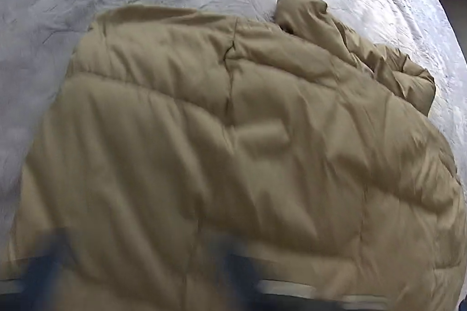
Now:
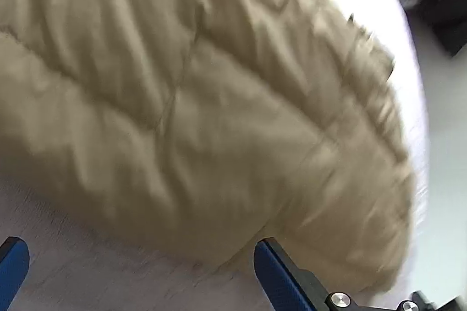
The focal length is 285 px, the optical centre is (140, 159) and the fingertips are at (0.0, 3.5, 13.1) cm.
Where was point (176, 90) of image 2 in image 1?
[186, 277]
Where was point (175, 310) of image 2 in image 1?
out of view
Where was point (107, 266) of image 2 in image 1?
out of view
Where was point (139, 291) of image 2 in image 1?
out of view
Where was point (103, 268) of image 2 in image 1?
out of view
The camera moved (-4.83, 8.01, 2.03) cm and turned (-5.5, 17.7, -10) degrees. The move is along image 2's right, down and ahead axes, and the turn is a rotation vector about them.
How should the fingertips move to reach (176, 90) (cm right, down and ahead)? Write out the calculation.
In image 1: (186, 277)
Lens distortion: small
Without the rotation = (186, 277) rotated by (5.5, -17.7, 10) degrees = (79, 245)
Shift in y = 245 - 90 = 155 px
Pixels from centre = 245 - 159 = 86 px
Depth = (focal length * move down - pixels from centre * move ahead) / shift = (285 * 8.01 - 86 * 2.03) / 155 = (2282.85 - 174.58) / 155 = 2108.27 / 155 = 13.6 cm
Right of the camera: about 1.8 cm
Down from the camera: about -3.4 cm
Offset = (right, down, depth) - fingertips = (1.8, -3.4, 13.6) - (0.0, 3.5, 13.1) = (1.8, -6.9, 0.5) cm
Would the fingertips close on that exact spot? no
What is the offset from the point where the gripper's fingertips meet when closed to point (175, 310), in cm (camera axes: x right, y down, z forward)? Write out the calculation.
In image 1: out of view, so can't triangulate
Depth: about 18.1 cm
Right of the camera: about 2.5 cm
Down from the camera: about 10.7 cm
Offset = (right, down, depth) - fingertips = (2.5, 10.7, 18.1) - (0.0, 3.5, 13.1) = (2.5, 7.2, 5.0) cm
Would the fingertips close on that exact spot? no
